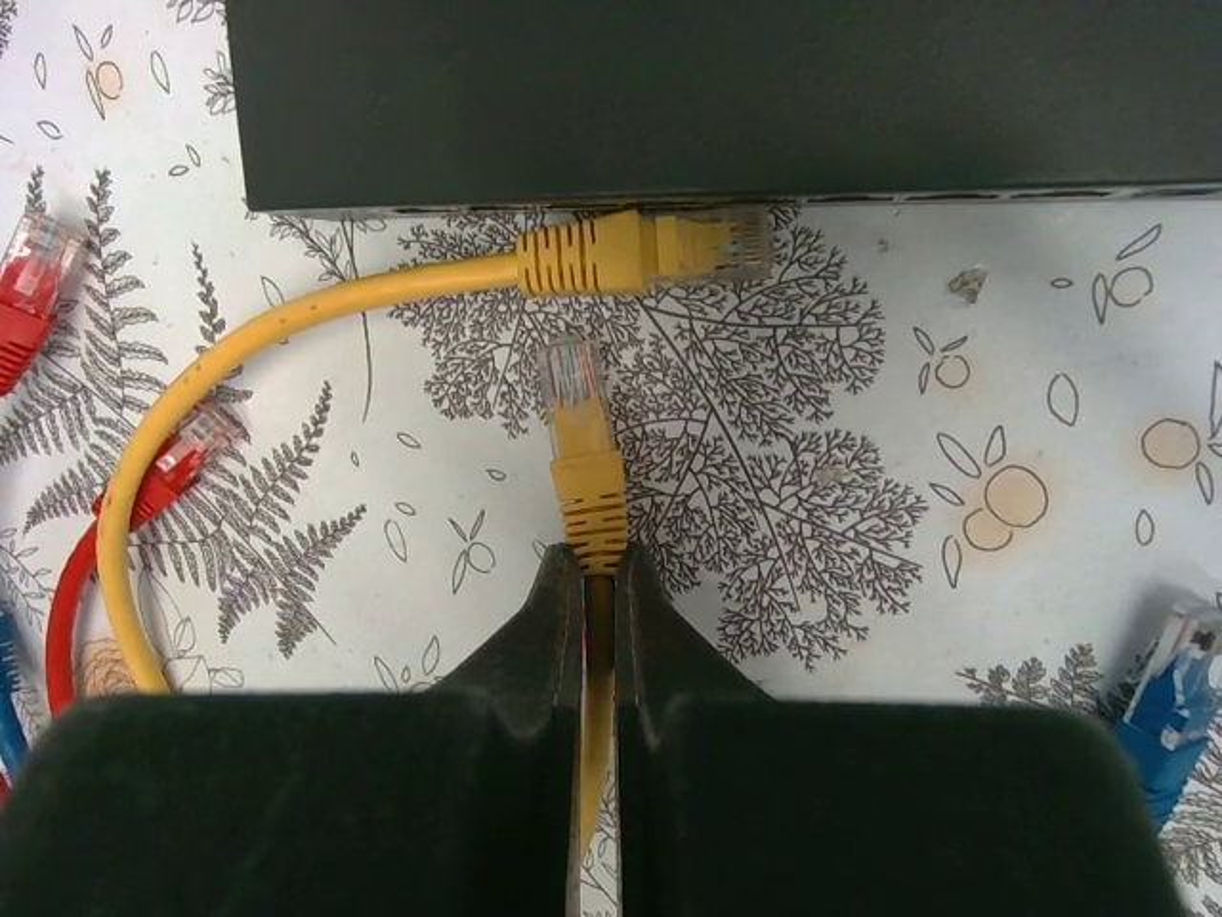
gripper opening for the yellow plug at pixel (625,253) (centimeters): 1.2
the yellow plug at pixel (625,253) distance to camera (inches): 4.8
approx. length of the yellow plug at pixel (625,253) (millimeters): 43
